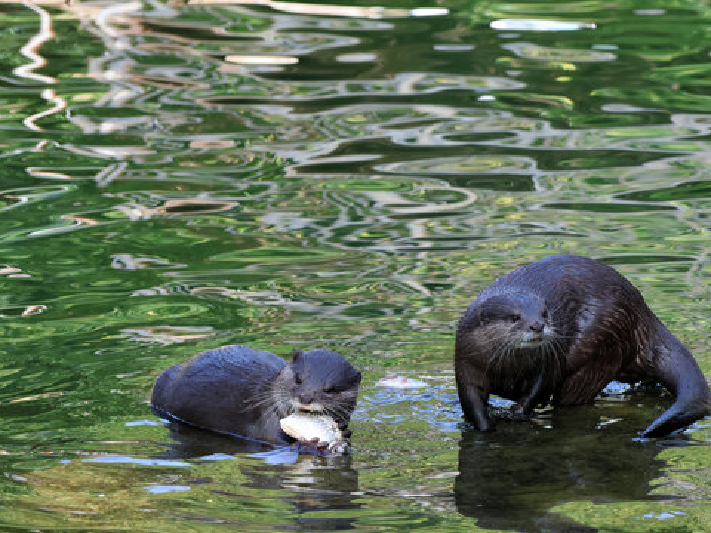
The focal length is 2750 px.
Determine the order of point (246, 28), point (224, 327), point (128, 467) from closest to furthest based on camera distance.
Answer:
1. point (128, 467)
2. point (224, 327)
3. point (246, 28)

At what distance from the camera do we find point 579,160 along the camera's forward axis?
70.9 feet

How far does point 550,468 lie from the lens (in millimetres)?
10833

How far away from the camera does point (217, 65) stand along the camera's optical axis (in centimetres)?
2740

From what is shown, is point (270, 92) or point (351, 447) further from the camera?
point (270, 92)

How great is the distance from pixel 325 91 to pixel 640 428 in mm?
14462

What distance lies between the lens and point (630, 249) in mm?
17008

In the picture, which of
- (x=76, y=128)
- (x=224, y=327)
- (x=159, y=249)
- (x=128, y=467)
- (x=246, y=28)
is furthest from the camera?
(x=246, y=28)

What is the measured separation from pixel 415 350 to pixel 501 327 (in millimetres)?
1914

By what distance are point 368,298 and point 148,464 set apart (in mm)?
4595

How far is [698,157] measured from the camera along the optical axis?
21540 millimetres

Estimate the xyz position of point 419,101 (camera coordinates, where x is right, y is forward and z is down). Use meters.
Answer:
(0.59, 25.32, -1.52)

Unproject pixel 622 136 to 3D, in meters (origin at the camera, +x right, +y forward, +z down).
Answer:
(2.22, 22.84, -1.08)

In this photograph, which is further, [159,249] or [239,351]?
[159,249]

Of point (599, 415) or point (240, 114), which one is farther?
point (240, 114)

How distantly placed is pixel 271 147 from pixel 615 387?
999cm

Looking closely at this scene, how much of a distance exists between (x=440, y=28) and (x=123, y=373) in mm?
16161

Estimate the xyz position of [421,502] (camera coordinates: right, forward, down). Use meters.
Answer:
(0.24, 9.97, 0.86)

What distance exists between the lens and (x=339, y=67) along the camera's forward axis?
27.4 meters

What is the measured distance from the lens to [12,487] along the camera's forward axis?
10458 mm

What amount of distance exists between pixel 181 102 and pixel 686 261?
9868 millimetres

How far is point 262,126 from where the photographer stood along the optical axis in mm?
24109

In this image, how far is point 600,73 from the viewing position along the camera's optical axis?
1030 inches
